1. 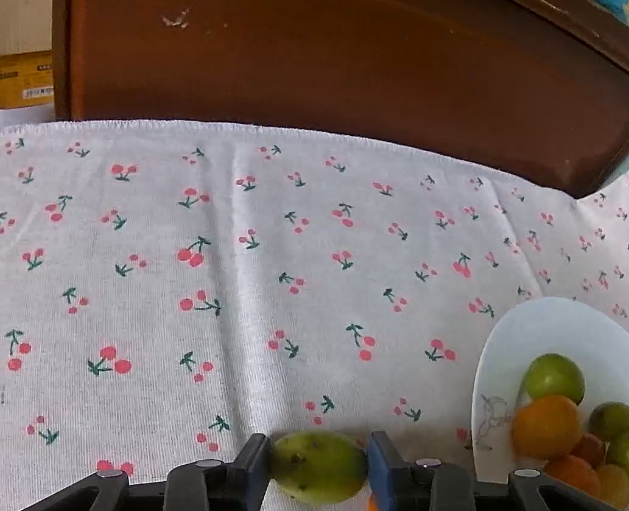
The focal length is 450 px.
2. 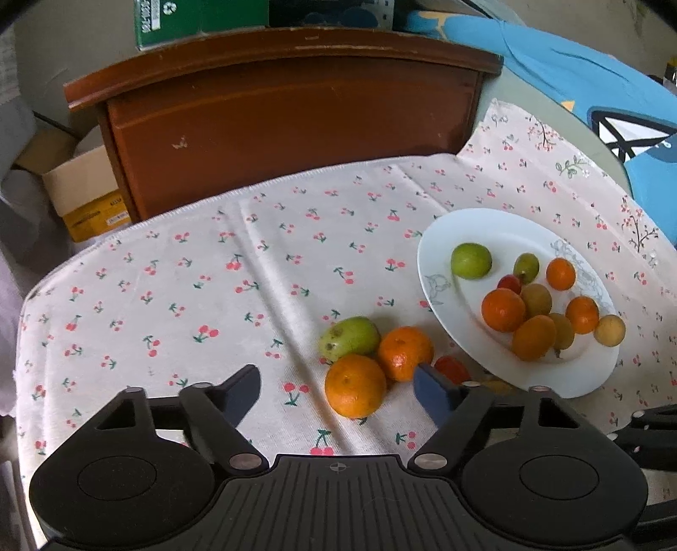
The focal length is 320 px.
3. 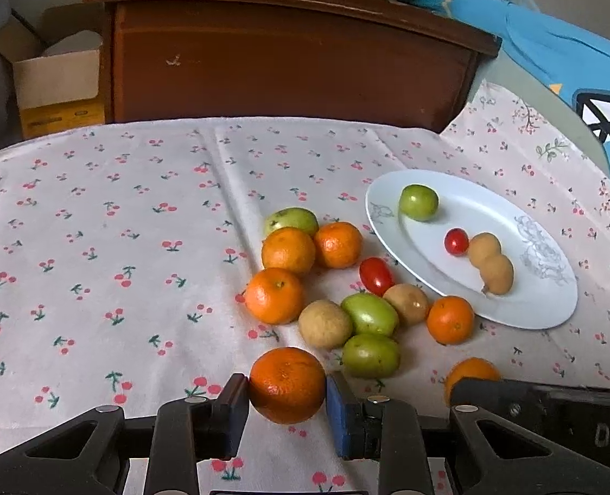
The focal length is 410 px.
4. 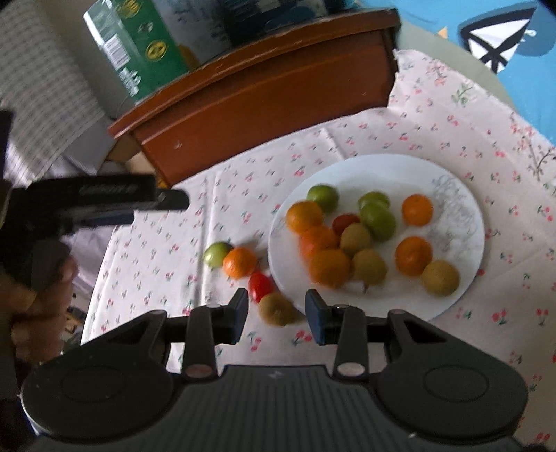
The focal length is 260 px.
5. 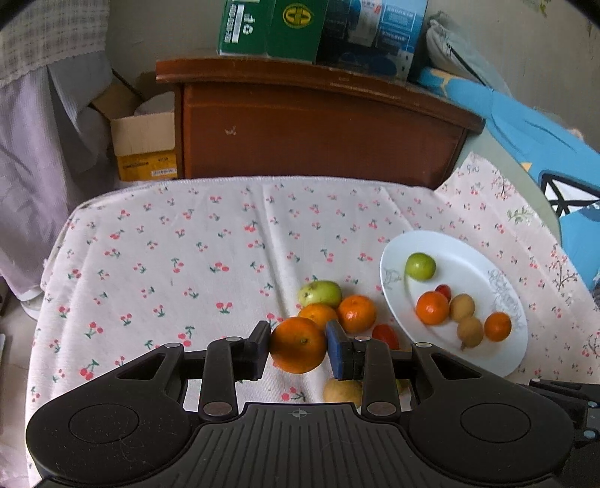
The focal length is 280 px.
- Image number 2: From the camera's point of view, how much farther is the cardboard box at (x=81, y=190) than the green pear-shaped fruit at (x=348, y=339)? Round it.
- 12 centimetres.
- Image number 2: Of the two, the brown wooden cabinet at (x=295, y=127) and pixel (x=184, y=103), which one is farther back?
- It's the brown wooden cabinet at (x=295, y=127).
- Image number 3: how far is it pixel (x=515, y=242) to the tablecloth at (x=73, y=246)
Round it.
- They're about 37 centimetres apart.
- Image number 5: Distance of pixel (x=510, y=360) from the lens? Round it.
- Approximately 21 centimetres.
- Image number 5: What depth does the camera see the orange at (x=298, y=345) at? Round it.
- 13 centimetres from the camera.
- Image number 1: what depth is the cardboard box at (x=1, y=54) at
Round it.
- 30 centimetres, roughly.
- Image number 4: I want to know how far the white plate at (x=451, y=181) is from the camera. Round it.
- That's 21 centimetres.
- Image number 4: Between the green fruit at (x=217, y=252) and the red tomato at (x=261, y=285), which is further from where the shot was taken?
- The green fruit is farther.
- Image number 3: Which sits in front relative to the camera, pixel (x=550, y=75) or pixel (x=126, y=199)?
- Looks like pixel (x=126, y=199).
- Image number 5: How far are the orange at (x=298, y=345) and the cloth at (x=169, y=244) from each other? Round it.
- I get 20 centimetres.
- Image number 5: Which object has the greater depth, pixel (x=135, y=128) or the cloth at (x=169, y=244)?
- Pixel (x=135, y=128), by depth.
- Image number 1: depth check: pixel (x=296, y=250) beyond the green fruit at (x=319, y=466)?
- Yes.
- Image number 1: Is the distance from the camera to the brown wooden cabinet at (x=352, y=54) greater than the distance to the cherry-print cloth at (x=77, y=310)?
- Yes.
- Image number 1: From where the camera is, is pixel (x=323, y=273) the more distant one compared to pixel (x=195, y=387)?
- Yes.
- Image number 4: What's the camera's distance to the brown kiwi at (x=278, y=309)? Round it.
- The camera is 20 centimetres from the brown kiwi at (x=278, y=309).
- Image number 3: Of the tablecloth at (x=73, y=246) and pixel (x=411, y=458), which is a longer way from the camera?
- The tablecloth at (x=73, y=246), it's more distant.
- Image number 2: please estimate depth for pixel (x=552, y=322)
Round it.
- Looks like 18 centimetres.
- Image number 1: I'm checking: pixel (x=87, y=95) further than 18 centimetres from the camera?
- Yes.
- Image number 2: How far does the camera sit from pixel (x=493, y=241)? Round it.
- The depth is 28 centimetres.
